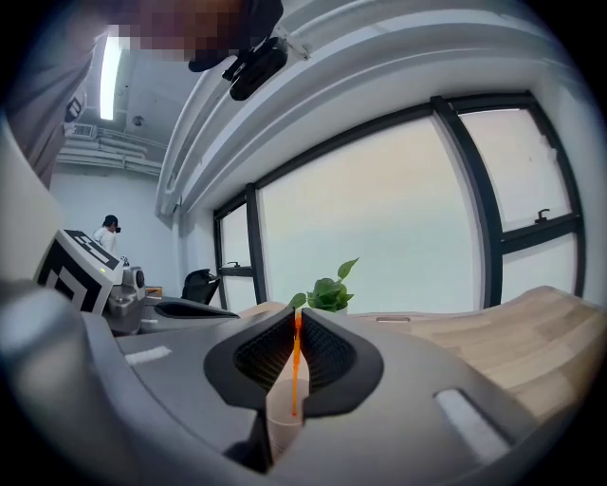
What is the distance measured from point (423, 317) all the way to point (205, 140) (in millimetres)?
1619

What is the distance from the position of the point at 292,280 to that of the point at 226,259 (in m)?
1.102

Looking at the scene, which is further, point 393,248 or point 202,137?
point 202,137

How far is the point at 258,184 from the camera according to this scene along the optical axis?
4.279 ft

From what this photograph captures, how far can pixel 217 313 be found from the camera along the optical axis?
0.144 meters

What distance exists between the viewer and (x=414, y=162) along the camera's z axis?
0.621m

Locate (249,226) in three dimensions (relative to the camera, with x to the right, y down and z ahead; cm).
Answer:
(-50.0, -13.2, 130.1)

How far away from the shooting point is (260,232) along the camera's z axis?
52.01 inches

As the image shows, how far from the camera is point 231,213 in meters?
1.609

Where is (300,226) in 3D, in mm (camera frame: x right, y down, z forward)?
(-21, -106, 1074)

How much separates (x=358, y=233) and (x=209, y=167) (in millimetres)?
1535

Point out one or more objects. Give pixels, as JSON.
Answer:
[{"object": "stick", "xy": [296, 365]}, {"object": "cup", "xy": [285, 419]}]

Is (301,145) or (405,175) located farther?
(301,145)

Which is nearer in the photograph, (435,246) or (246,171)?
(435,246)

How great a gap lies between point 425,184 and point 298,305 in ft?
2.794

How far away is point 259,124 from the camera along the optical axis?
87.2 cm

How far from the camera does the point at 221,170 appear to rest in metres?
1.233

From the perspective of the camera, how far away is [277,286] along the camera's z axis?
1.226 meters
